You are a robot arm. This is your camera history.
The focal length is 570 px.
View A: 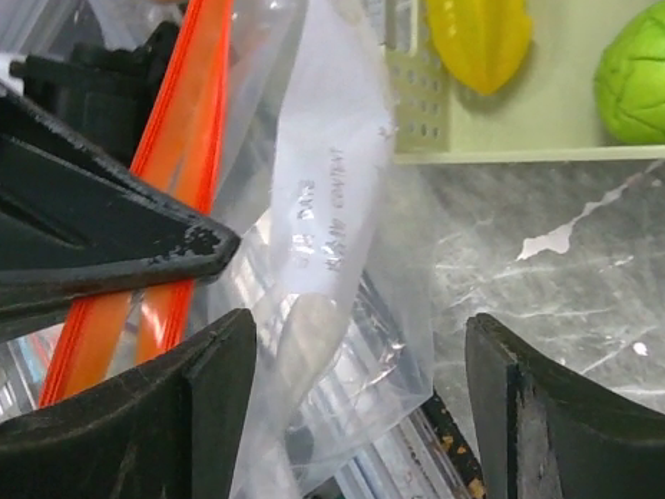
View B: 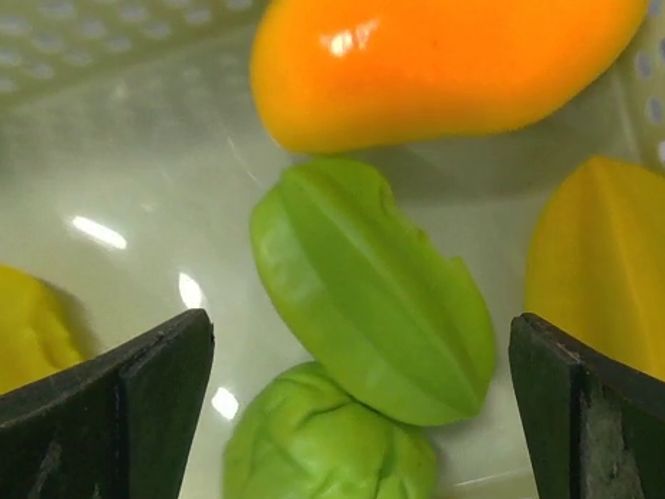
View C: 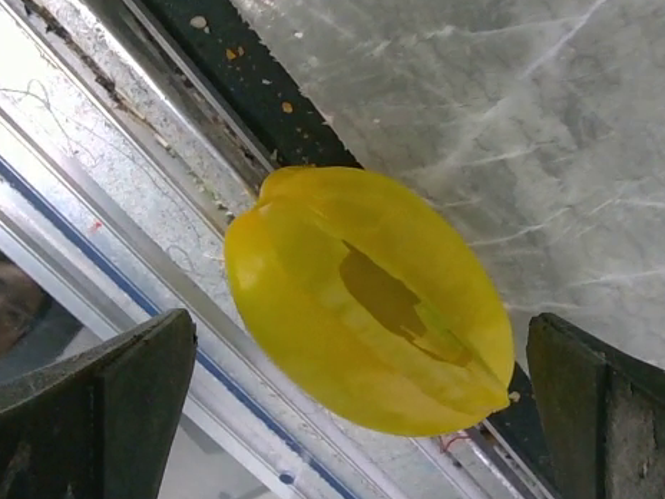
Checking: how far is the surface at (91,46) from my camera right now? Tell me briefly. Depth: 15.7cm.
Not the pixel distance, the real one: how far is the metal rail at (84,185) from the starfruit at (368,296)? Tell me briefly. Straight line: 10.1cm.
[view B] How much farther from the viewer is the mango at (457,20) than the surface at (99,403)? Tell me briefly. Depth difference is 5.2cm.
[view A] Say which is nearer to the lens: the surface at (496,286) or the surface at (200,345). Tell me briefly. That's the surface at (200,345).
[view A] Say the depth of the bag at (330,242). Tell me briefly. 17.4cm.
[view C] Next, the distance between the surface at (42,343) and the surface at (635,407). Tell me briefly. They're about 20.5cm apart.
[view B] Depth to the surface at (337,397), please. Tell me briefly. Roughly 16.9cm from the viewpoint.
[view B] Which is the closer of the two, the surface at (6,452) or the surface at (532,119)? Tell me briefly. The surface at (6,452) is the nearer one.
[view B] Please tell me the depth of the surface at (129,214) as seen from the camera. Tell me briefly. 22.2cm or so.
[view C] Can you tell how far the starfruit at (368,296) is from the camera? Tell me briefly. It's 13.5cm away.
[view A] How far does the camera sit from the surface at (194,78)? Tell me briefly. Approximately 17.0cm.
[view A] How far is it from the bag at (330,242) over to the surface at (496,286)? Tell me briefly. About 21.8cm.
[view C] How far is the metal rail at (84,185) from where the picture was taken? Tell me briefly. Roughly 18.0cm from the viewpoint.
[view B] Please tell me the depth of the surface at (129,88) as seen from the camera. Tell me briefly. The depth is 21.6cm.
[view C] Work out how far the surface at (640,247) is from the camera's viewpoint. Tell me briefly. It's about 15.1cm away.
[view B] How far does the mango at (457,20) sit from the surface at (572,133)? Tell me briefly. I'd say 6.9cm.
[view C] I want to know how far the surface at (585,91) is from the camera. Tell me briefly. It's 13.4cm away.
